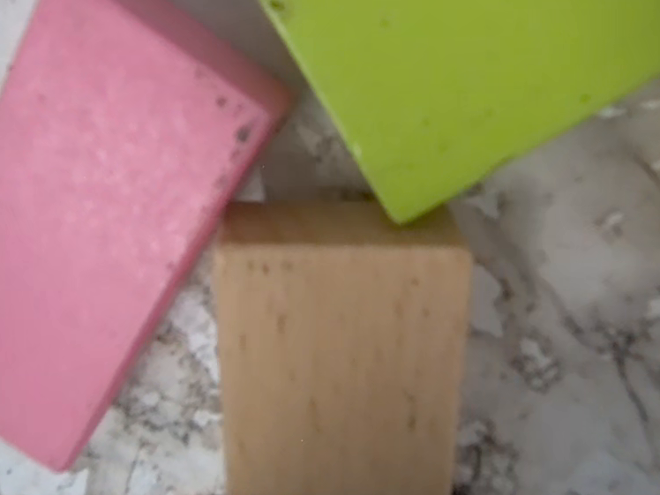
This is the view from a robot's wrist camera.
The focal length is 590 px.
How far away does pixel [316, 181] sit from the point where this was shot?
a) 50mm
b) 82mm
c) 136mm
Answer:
b
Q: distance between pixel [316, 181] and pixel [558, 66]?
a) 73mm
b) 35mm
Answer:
b
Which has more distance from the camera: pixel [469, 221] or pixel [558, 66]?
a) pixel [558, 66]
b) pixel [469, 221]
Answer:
b
